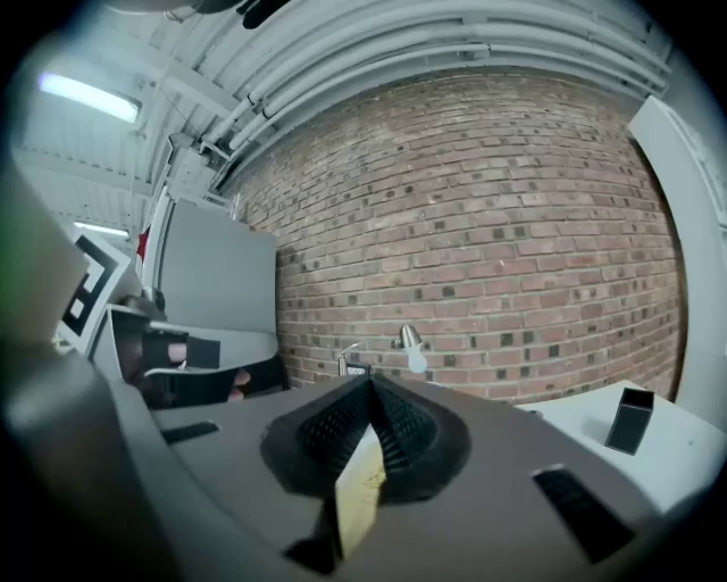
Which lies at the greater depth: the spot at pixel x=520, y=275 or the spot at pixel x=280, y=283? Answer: The spot at pixel x=280, y=283.
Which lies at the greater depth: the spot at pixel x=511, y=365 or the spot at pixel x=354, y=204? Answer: The spot at pixel x=354, y=204.
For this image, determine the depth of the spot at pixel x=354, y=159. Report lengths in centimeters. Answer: 72.5 cm.
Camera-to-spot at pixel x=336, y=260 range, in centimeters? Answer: 71.7 cm.
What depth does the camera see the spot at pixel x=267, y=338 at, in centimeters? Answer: 66.5 cm.
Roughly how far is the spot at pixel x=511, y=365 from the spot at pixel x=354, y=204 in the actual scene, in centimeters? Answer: 85.5 cm.
